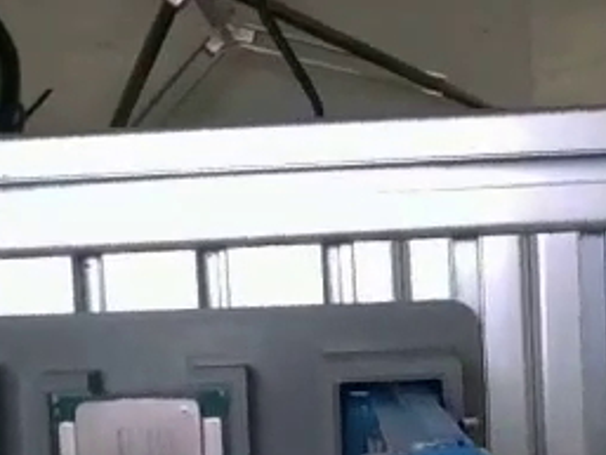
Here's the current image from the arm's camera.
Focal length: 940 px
farther from camera (point (534, 232) vs point (116, 5))	point (116, 5)
estimated depth of point (53, 83)	112 centimeters
measured depth of point (55, 53)	112 centimeters
point (295, 439) vs point (324, 93) farther	point (324, 93)
point (571, 27) camera range	109 centimeters
